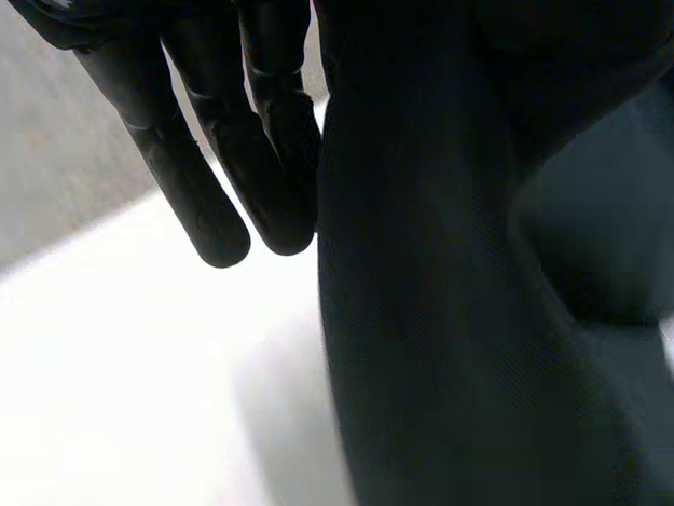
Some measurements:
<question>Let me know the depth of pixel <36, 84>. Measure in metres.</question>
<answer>0.556 metres.</answer>
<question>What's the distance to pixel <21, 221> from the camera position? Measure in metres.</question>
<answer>0.615 metres.</answer>
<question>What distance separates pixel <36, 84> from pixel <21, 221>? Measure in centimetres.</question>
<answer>19.8 centimetres.</answer>
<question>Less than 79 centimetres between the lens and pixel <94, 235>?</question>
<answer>Yes.</answer>
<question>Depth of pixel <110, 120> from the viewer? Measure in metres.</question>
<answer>0.611 metres.</answer>
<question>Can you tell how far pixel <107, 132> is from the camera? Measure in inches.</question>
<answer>24.2 inches.</answer>
